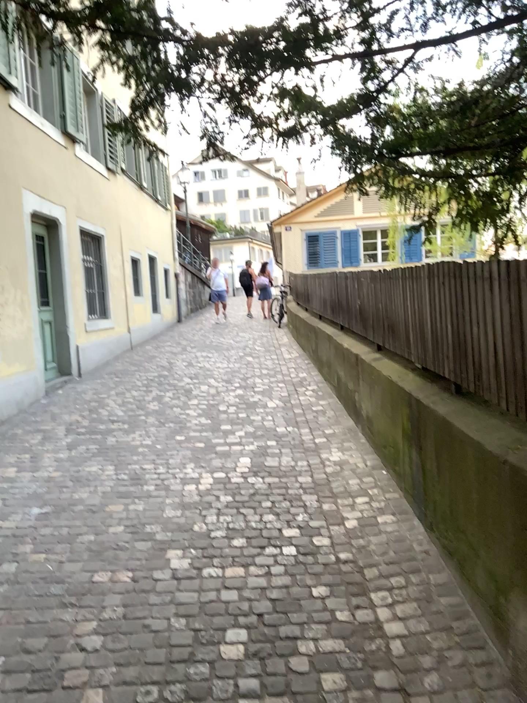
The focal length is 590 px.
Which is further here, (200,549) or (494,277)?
(200,549)

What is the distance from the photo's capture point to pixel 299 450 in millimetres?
4641

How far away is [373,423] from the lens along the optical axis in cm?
444

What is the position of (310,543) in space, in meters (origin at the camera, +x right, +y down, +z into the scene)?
(0.24, 1.03, 3.12)

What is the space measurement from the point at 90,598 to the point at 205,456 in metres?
2.00

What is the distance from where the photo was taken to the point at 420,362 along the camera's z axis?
11.5 feet

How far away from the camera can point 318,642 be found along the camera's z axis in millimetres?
2311

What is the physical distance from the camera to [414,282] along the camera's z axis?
3.32 metres

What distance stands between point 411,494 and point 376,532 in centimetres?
37

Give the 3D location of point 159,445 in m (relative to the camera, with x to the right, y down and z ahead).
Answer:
(-0.88, 0.80, 4.92)

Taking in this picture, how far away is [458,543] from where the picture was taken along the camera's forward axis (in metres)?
2.53

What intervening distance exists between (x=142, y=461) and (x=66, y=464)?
58cm

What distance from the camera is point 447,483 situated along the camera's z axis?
104 inches

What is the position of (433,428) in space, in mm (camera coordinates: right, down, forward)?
(811, 378, 2812)

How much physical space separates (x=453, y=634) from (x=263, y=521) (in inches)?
53.2

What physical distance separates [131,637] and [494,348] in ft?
6.06

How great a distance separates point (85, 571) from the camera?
288 cm

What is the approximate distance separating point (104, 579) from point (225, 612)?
661mm

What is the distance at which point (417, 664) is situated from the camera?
2160 millimetres
